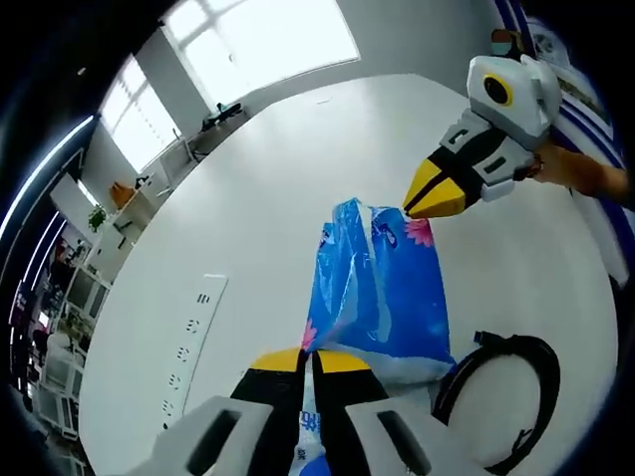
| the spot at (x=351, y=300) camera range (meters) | 0.12 |
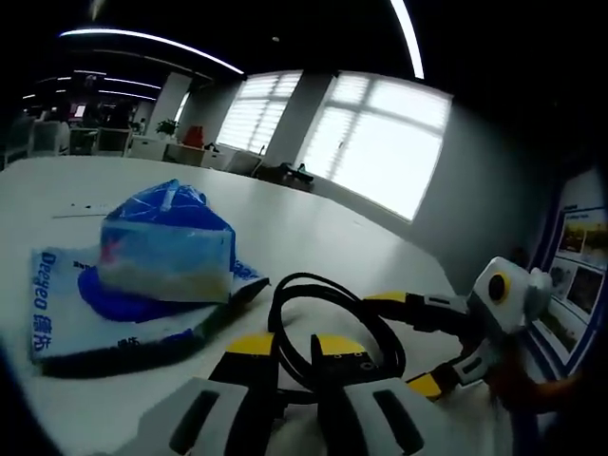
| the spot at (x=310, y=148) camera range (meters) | 2.61 |
